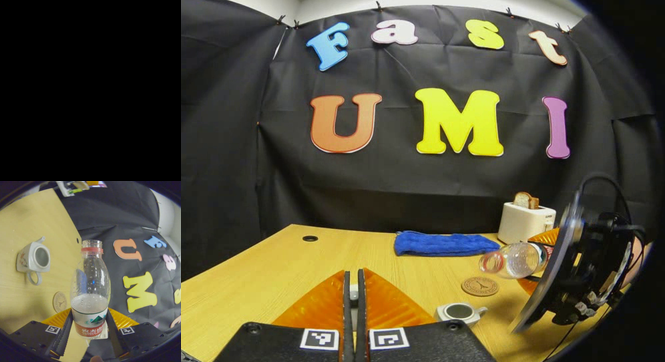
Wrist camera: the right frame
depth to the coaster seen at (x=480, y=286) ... 0.416 metres
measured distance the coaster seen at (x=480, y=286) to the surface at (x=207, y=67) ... 1.146 metres
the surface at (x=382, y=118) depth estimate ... 0.797 metres
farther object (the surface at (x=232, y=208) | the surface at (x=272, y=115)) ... the surface at (x=272, y=115)
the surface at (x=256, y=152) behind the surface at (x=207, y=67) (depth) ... 0.334 metres
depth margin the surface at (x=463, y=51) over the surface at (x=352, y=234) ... 0.117 metres
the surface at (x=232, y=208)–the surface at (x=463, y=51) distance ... 1.263 metres
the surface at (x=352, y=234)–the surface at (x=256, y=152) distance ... 0.574 metres
